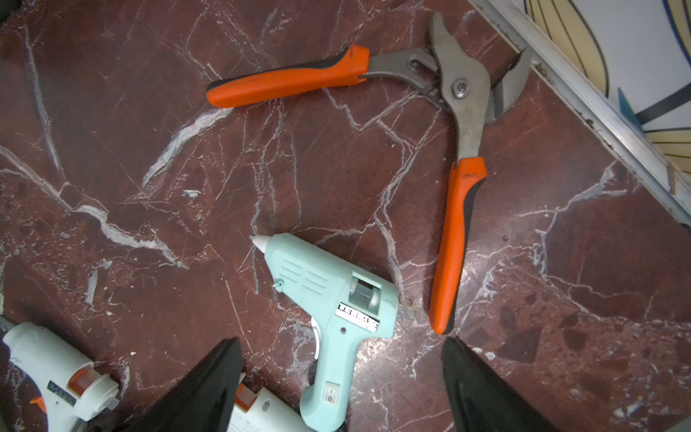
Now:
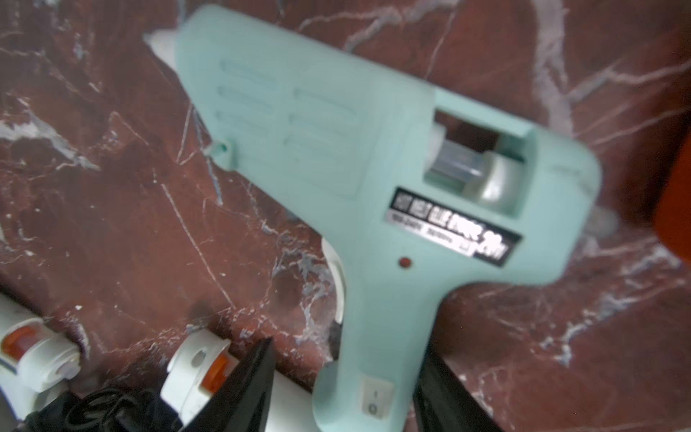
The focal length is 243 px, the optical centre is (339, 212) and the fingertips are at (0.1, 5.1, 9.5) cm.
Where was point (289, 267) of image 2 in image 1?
[288, 328]
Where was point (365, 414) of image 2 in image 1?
[327, 401]
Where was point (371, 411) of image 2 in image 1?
[329, 400]
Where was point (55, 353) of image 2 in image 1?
[107, 388]
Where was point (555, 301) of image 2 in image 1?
[405, 347]
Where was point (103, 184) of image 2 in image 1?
[188, 276]
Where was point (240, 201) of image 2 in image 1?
[268, 292]
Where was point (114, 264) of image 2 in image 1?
[177, 323]
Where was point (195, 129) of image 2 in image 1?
[251, 257]
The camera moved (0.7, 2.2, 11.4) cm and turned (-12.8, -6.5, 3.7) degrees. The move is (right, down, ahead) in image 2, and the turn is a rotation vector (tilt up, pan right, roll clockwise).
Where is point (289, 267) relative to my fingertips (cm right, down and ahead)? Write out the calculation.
Match in image 1: (288, 328)
Lens distortion: small, but non-square pixels can throw off triangulation
Depth: about 10.0 cm
Right of the camera: about -2.0 cm
Down from the camera: about 2.1 cm
From the fingertips = (right, down, depth) - fingertips = (-2.0, 2.1, 10.0) - (0.1, 5.1, 9.5) = (-2.1, -3.0, 0.5) cm
Between the fingers? no
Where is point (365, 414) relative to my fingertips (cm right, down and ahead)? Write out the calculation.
Match in image 1: (327, 401)
Lens distortion: small, but non-square pixels can throw off triangulation
Depth: about 7.7 cm
Right of the camera: about 0.8 cm
Down from the camera: about 6.0 cm
From the fingertips = (right, down, depth) - fingertips = (0.8, 6.0, 7.7) - (0.1, 5.1, 9.5) = (0.7, 0.9, -1.8) cm
Between the fingers? yes
